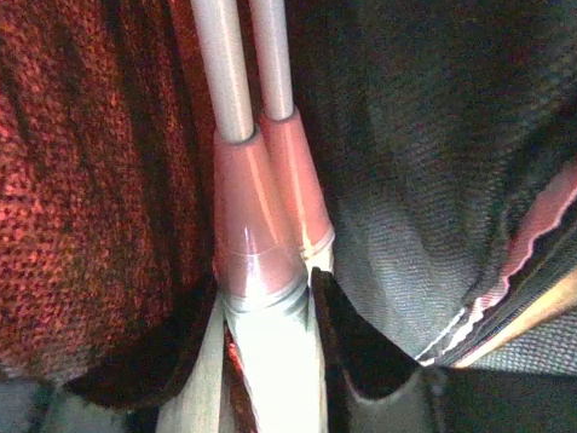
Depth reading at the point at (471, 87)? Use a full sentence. The distance between the lens and the point at (471, 87) is 4.3 inches.
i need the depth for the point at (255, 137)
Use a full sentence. The point at (255, 137) has a depth from the camera of 4.2 inches.
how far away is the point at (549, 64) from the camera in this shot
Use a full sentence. Looking through the camera, the point at (549, 64) is about 3.5 inches away.
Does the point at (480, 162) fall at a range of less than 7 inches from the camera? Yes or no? yes
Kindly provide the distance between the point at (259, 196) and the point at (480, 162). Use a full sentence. Between the point at (259, 196) and the point at (480, 162), the distance is 1.9 inches.
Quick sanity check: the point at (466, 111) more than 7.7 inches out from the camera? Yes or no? no
